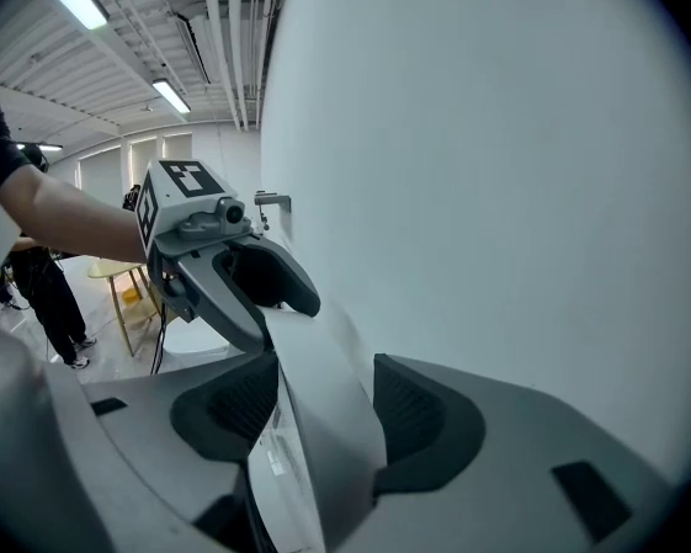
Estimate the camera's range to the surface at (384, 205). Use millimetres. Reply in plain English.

The distance from the camera to the surface at (384, 205) is 143 millimetres.

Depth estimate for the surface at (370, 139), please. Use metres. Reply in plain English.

The surface at (370, 139) sits 0.14 metres from the camera.

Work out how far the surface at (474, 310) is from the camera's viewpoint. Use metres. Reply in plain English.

Along the camera's viewing axis, the surface at (474, 310) is 0.09 metres out.

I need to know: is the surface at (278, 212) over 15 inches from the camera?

Yes

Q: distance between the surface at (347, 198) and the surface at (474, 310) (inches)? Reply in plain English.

The estimated distance from the surface at (474, 310) to the surface at (347, 198) is 6 inches.

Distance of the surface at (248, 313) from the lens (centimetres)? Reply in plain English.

The range from the camera to the surface at (248, 313) is 11 centimetres.

